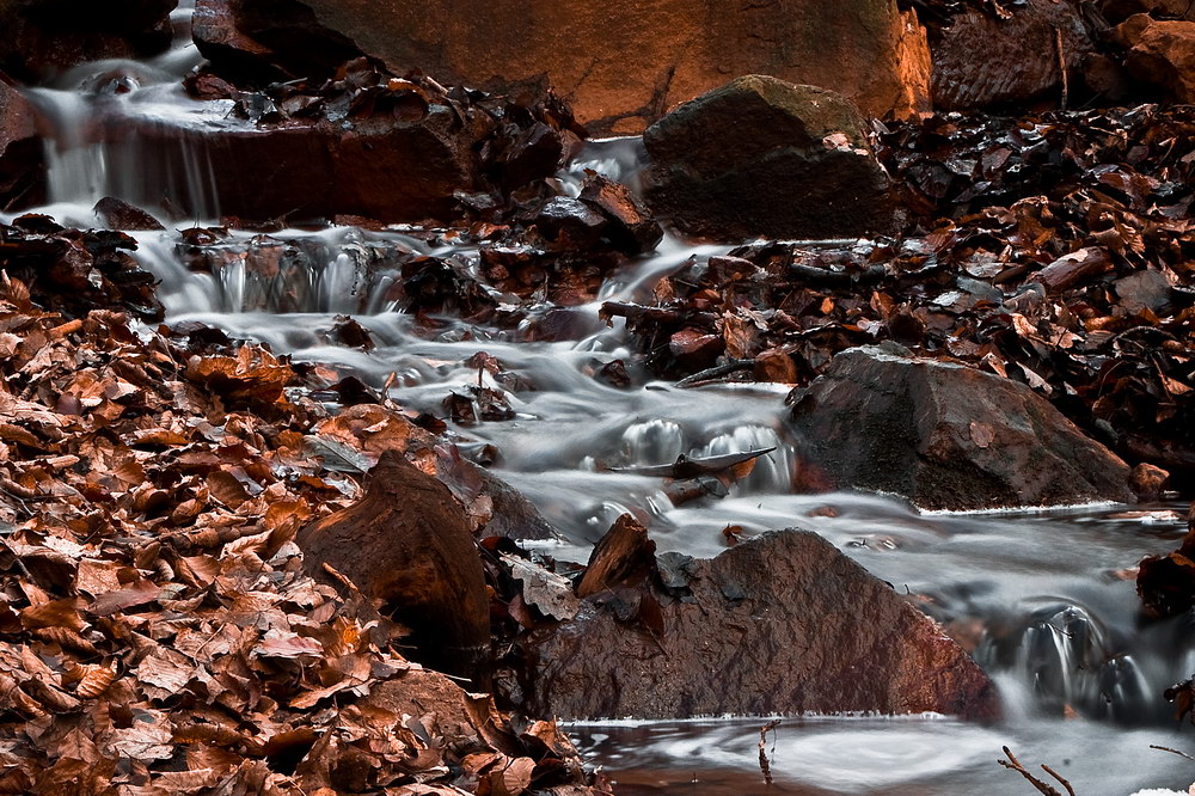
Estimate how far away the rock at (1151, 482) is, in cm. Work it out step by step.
Opposite edges: (1128, 482), (1169, 482)
Physical span ~ 17.0 cm
Span in pixels = 1169 - 1128 = 41 px
Focal length ~ 1110 px
Depth = focal length * physical span / span in pixels = 1110 * 17.0 / 41 = 460.2 cm
